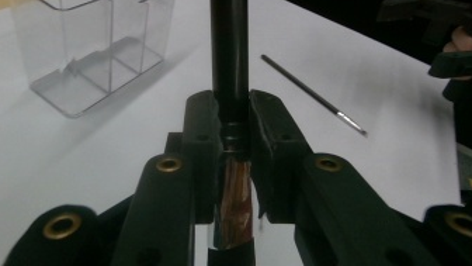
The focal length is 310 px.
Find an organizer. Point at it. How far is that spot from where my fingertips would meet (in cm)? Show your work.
Where the fingertips would meet: pixel (228, 117), depth ≈ 11.4 cm
Organizer: pixel (93, 3), depth ≈ 20.3 cm
Ahead = object depth − fingertip depth = 20.3 − 11.4 = 8.9 cm
Right of the fingertips ≈ -8.3 cm
Down from the fingertips ≈ -7.0 cm
Total distance = √(ahead² + right² + down²) = √(8.9² + (-8.3)² + (-7.0)²) = 14.0 cm
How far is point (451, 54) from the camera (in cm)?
24.4
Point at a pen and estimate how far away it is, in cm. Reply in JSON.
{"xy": [342, 116], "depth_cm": 33.1}
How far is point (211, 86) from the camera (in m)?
0.321
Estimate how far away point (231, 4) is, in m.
0.080
